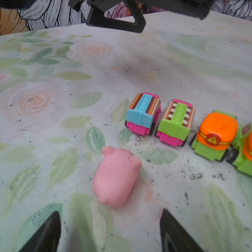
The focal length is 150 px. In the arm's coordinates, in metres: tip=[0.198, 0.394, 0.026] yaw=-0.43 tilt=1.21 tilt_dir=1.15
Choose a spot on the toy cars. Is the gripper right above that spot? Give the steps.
Toy cars: pixel (217, 132)
Spot straight below the gripper: (109, 228)
Gap right in the image ~ 0.086 m
Gap up in the image ~ 0.054 m
Image right, in the arm's axes = (cos(yaw), sin(yaw)) = (cos(-0.43), sin(-0.43)) = (0.909, -0.417)
Image up, in the arm's axes = (-sin(yaw), cos(yaw)) = (0.417, 0.909)
Move = gap right * image right + gap up * image up = 0.086 * (0.909, -0.417) + 0.054 * (0.417, 0.909) = (0.101, 0.013) m
New position = tip + move = (0.198, 0.394) + (0.101, 0.013) = (0.299, 0.407) m
Distance to move = sqrt(0.101**2 + 0.013**2) = 0.102 m
Lined up (within 0.02 m)? 0.102 >= 0.02, so no
